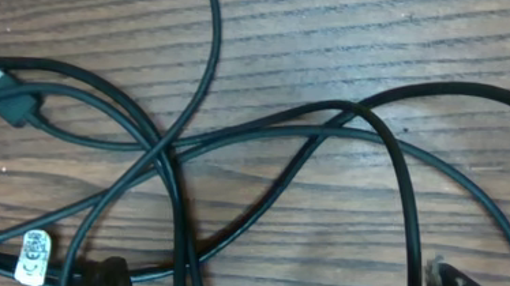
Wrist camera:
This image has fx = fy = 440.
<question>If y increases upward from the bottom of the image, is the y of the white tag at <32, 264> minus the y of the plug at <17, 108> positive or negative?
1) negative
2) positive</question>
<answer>1</answer>
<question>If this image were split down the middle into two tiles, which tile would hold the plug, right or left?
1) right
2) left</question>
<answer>2</answer>
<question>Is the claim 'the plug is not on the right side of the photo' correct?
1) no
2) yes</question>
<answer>2</answer>
